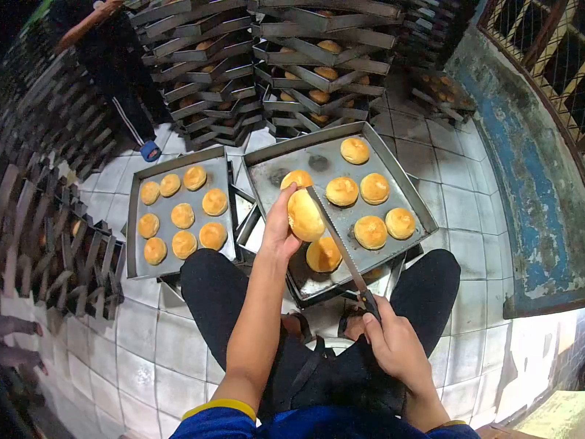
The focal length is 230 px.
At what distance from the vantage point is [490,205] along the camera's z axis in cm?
109.5

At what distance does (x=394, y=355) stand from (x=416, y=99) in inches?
69.42

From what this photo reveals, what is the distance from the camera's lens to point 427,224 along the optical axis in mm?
606

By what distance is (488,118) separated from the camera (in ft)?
3.621

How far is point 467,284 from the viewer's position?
932mm

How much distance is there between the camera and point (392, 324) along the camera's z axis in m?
0.275

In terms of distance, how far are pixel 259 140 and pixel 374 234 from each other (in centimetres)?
91.4

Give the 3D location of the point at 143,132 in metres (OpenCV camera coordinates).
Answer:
(-1.048, -0.598, 1.256)

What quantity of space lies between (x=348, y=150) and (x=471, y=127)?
1.443 metres

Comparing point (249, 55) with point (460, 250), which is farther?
point (460, 250)

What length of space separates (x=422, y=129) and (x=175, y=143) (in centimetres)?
167.7

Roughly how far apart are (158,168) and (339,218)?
27.93 inches

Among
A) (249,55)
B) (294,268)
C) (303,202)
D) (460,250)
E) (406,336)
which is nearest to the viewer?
(406,336)

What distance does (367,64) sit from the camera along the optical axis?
0.663 metres

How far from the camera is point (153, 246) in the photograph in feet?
2.259

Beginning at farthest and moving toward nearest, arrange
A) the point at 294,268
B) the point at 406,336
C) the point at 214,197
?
the point at 214,197 → the point at 294,268 → the point at 406,336

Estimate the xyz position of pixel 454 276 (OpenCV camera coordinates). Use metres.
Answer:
(0.381, 0.136, 0.428)

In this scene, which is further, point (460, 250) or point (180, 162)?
point (460, 250)

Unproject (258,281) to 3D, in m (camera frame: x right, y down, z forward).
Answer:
(-0.061, 0.108, 0.389)

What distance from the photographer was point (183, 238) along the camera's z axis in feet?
2.254

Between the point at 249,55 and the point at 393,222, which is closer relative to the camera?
the point at 393,222

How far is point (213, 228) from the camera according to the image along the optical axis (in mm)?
722

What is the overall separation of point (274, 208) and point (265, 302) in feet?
0.541
